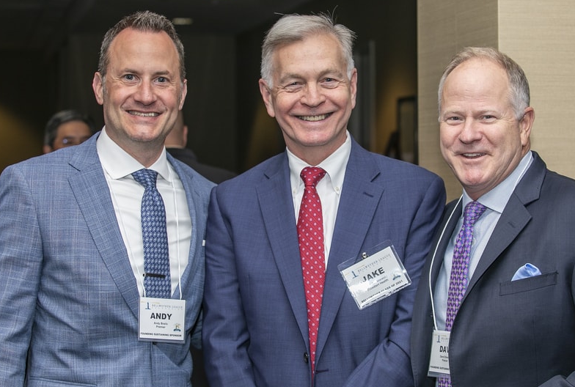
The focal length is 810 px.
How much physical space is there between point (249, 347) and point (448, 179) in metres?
1.14

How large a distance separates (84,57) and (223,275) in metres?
11.0

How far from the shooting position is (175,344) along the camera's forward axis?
2510 mm

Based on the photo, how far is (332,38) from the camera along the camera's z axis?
2449 millimetres

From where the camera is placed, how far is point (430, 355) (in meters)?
2.25

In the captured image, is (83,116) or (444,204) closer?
(444,204)

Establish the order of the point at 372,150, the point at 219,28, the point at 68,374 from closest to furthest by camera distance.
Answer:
the point at 68,374
the point at 372,150
the point at 219,28

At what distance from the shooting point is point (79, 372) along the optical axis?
2358 mm

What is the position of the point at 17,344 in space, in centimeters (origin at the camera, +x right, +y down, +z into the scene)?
(-77, 43, 235)

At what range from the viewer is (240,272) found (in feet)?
8.06

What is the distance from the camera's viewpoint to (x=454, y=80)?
2.22 meters

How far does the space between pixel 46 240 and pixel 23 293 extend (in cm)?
16

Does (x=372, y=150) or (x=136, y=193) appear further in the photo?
(x=372, y=150)

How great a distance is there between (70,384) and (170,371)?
0.29 m

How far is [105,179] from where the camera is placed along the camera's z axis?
251 centimetres

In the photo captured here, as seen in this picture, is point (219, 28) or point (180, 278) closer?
point (180, 278)

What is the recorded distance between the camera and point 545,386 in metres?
1.98

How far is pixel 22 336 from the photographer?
7.76ft

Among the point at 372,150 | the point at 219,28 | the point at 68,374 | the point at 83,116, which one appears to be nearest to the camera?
the point at 68,374

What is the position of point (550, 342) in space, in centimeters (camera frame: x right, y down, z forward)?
(66, 37, 202)

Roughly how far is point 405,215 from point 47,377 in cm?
115

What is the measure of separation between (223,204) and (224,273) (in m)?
0.22

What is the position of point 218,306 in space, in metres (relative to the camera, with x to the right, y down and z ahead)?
(-0.21, 0.34, 2.47)
